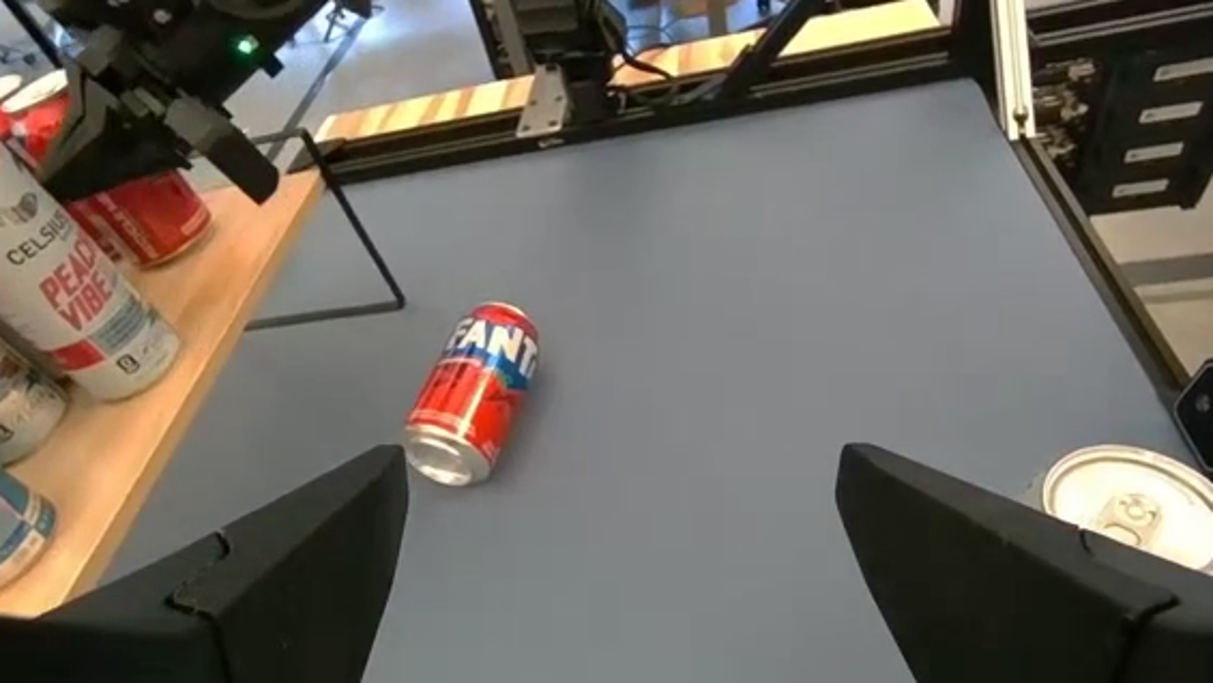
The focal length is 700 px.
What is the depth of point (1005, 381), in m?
0.410
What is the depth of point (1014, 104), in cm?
55.9
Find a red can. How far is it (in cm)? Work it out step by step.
Location: (477, 383)
Edges: (432, 478), (516, 309)
Size in the image = √((516 − 432)² + (478 − 309)²) = 189 px
Actual size ≈ 12.9 cm
Depth = focal length × actual size ÷ size in the image = 700 × 12.9 ÷ 189 = 47.8 cm
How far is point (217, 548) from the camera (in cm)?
7.1
